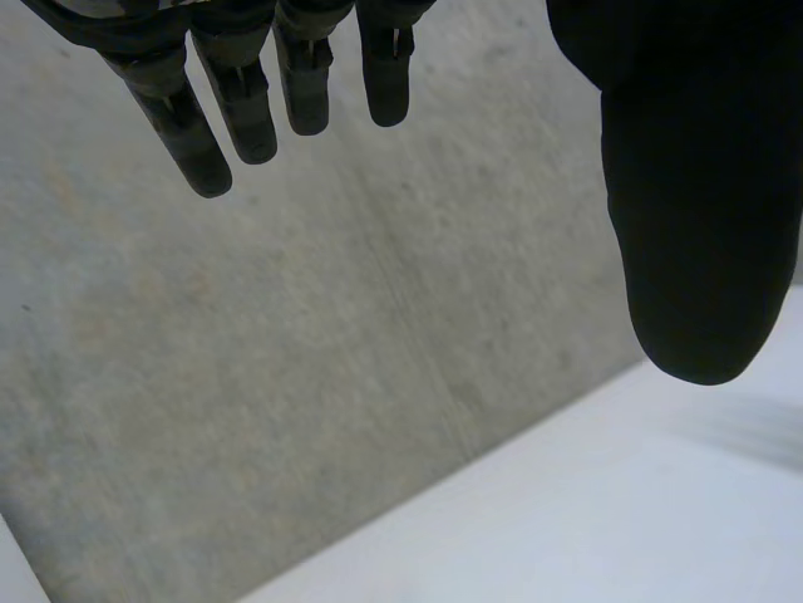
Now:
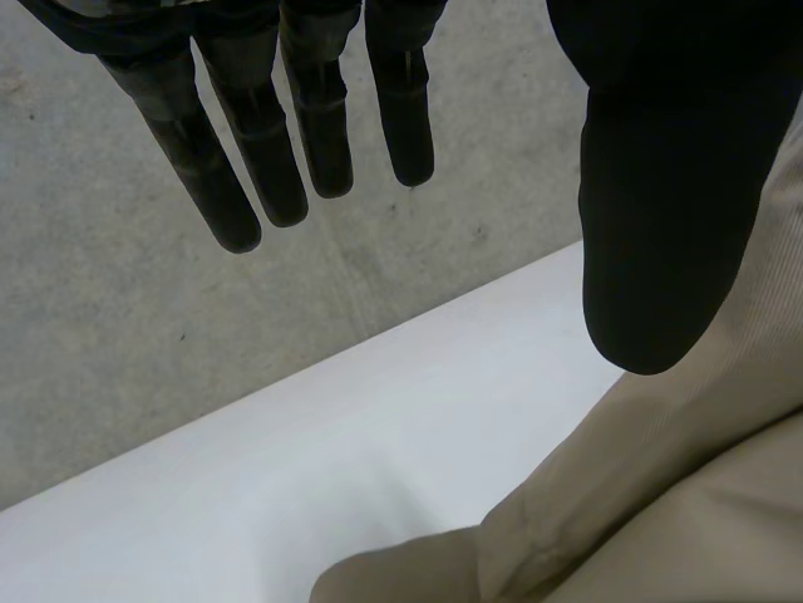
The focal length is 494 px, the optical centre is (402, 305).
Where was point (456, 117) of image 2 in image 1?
[536, 261]
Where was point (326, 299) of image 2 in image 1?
[438, 429]
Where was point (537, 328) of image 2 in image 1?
[636, 462]
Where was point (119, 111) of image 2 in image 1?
[273, 294]
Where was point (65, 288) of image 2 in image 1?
[234, 439]
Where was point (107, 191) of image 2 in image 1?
[264, 358]
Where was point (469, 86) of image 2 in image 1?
[546, 234]
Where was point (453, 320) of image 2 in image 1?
[553, 446]
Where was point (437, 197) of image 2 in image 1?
[526, 331]
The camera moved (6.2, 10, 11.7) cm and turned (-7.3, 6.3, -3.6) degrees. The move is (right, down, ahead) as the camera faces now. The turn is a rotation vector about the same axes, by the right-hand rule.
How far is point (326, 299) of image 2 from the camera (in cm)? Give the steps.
Match in image 1: (438, 429)
Lens distortion: small
Corrected for the turn = (438, 429) rotated by (7.3, -6.3, 3.6) degrees = (378, 364)
Shift in y = 364 − 299 = 65 px
Pixels from centre = 364 − 305 = 59 px
Depth = (focal length × move down − pixels from centre × move ahead) / shift = (494 × 10 − 59 × 11.7) / 65 = (4940 − 690.3) / 65 = 4249.7 / 65 = 65.4 cm
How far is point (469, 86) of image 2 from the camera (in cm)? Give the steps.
Match in image 1: (546, 234)
Lens distortion: small
Corrected for the turn = (546, 234) rotated by (7.3, -6.3, 3.6) degrees = (498, 179)
Shift in y = 179 − 86 = 93 px
Pixels from centre = 179 − 305 = -126 px
Depth = (focal length × move down − pixels from centre × move ahead) / shift = (494 × 10 − (-126) × 11.7) / 93 = (4940 − (-1474.2)) / 93 = 6414.2 / 93 = 69.0 cm
